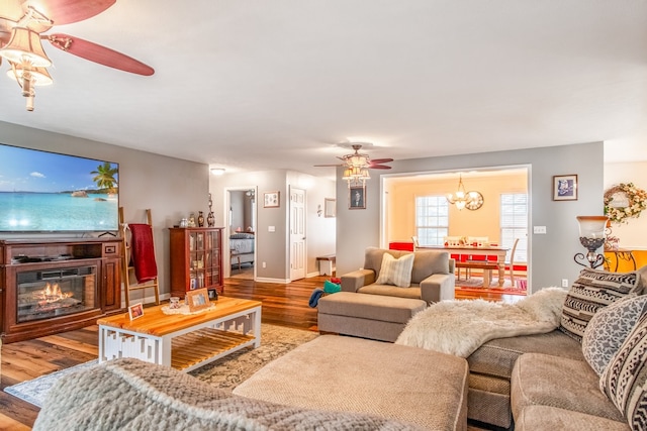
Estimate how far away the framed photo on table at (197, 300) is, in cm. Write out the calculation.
Edge pixels: (186, 303), (209, 298)
Real span ≈ 21.4 cm
Span in pixels = sqrt((209 - 186)^2 + (303 - 298)^2) = 24 px
Focal length ≈ 360 px
Distance from the camera = focal length * real span / span in pixels = 360 * 21.4 / 24 = 321.0 cm
